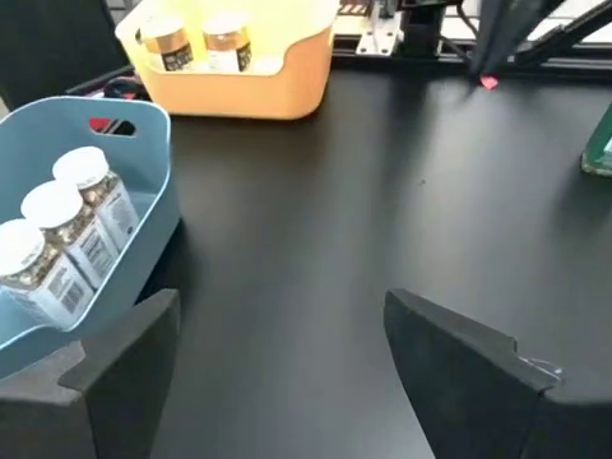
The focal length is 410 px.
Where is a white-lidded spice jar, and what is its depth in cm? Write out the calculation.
Location: (28, 263)
Edges: (14, 296), (59, 249)
Apparent size = √((59 - 14)² + (296 - 249)²) = 65 px
Actual size ≈ 5.0 cm
Depth = focal length × actual size / apparent size = 410 × 5.0 / 65 = 31.5 cm
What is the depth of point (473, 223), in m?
0.406
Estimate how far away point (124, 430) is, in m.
0.071
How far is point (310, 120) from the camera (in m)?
0.551
